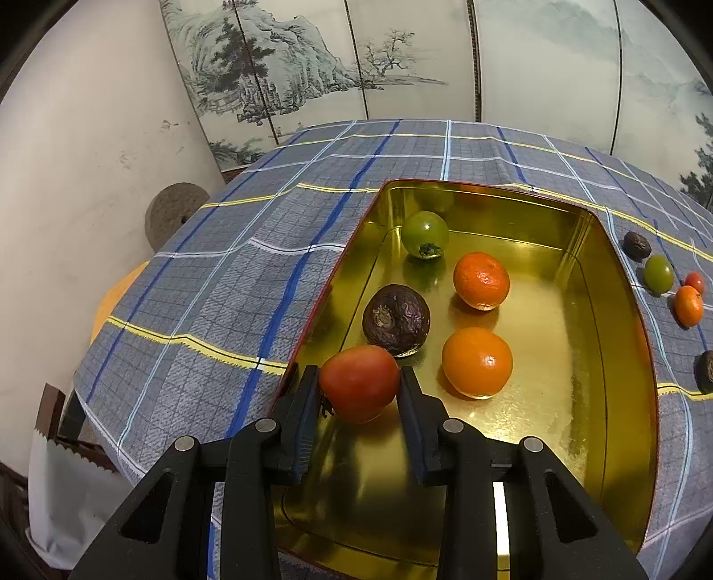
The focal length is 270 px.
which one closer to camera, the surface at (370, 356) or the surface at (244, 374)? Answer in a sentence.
The surface at (370, 356) is closest.

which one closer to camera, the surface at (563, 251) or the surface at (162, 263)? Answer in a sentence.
The surface at (563, 251) is closest.

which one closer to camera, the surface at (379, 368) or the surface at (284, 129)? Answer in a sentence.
The surface at (379, 368) is closest.

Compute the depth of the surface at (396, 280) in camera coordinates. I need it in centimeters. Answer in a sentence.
That's 19.7 cm.

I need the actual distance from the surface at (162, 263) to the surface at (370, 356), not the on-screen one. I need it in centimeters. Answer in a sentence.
I'd say 31.9 cm.

